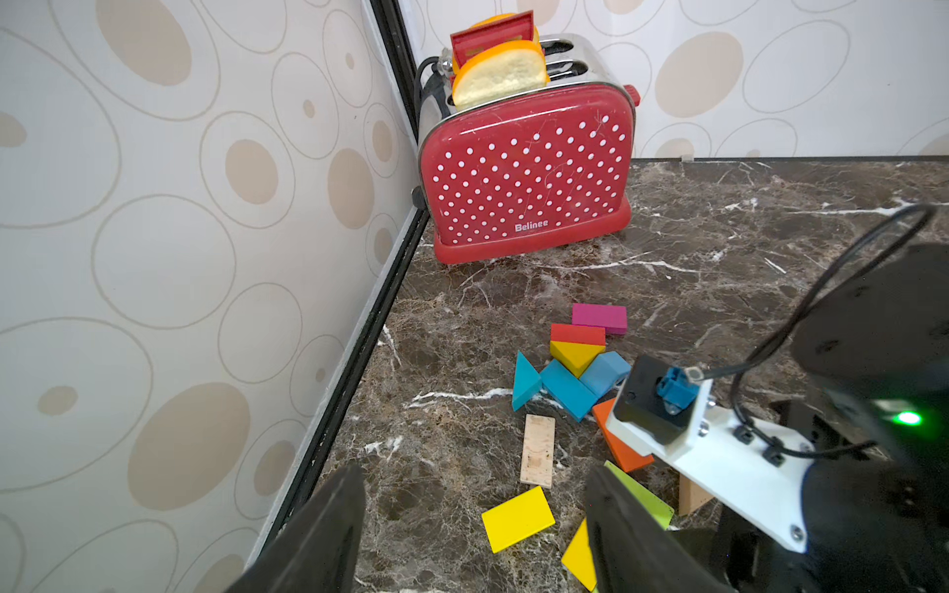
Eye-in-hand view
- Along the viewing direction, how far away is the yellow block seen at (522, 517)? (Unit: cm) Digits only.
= 29.7
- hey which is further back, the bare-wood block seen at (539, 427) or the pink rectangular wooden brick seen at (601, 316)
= pink rectangular wooden brick
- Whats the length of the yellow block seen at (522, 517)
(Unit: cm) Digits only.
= 5.9
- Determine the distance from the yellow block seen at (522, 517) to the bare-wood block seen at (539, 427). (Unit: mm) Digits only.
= 76
